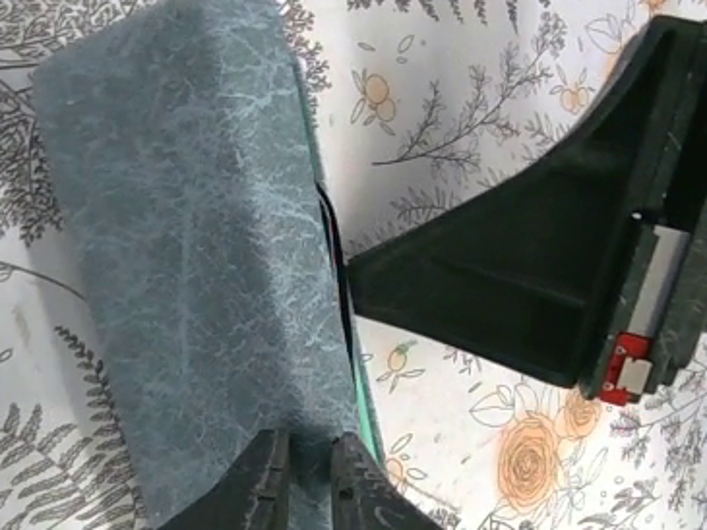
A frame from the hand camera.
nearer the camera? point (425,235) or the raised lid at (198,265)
The raised lid at (198,265).
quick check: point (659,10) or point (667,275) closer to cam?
Point (667,275).
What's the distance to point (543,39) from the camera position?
322 mm.
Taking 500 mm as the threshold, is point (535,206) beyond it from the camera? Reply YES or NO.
NO.
